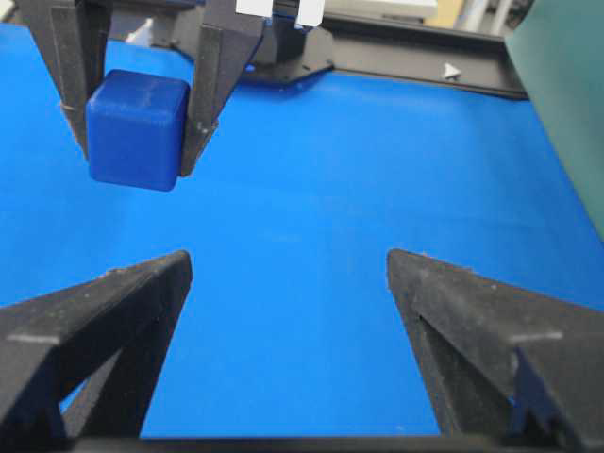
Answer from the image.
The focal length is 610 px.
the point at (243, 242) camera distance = 53.0 centimeters
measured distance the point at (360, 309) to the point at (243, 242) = 11.5 centimeters
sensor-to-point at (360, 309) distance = 50.0 centimeters
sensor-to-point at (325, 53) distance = 75.3 centimeters
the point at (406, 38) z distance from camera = 84.9 centimeters
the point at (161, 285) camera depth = 13.2 centimeters
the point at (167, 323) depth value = 13.9 centimeters
